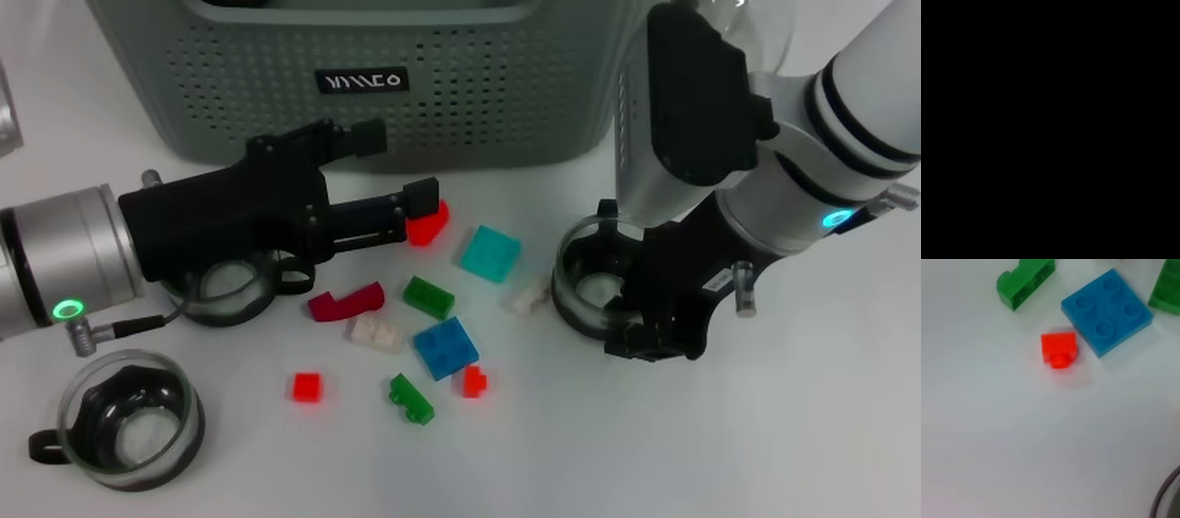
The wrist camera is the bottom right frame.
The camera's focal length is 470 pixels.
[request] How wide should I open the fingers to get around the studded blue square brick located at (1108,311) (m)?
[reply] 0.031 m.
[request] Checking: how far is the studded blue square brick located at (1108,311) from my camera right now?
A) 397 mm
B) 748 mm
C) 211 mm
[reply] C
